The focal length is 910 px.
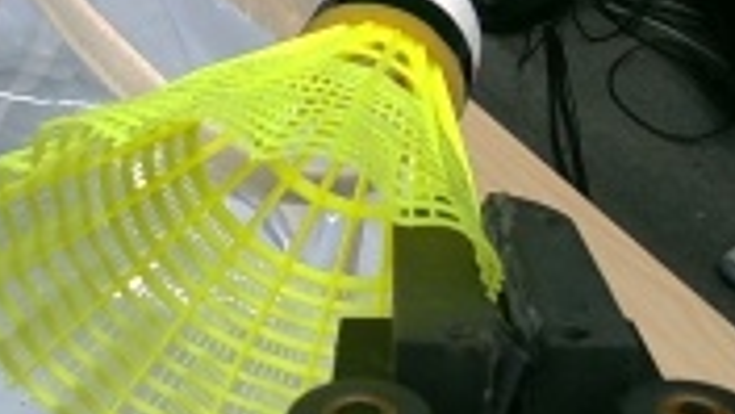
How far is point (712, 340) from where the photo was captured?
472 millimetres

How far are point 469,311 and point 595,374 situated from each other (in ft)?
0.04

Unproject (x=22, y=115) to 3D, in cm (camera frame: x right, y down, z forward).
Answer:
(-16.6, -4.4, 44.5)

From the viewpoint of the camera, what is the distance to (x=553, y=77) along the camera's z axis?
1678mm

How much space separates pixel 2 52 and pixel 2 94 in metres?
0.03

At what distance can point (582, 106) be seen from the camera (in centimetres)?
164.5

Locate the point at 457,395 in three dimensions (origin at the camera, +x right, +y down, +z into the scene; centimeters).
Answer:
(0.8, 1.6, 7.9)

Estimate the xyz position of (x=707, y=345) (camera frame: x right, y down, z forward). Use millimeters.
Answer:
(179, 72, 469)

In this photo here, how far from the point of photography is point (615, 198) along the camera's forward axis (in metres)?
1.49

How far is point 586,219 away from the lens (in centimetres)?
51.4

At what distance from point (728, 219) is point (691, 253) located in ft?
0.42

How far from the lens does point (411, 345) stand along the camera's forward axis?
0.08 m

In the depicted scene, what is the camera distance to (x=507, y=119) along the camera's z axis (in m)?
1.57

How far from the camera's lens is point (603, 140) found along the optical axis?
1.59 m

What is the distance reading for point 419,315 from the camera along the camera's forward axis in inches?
3.29

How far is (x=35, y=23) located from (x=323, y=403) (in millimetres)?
458
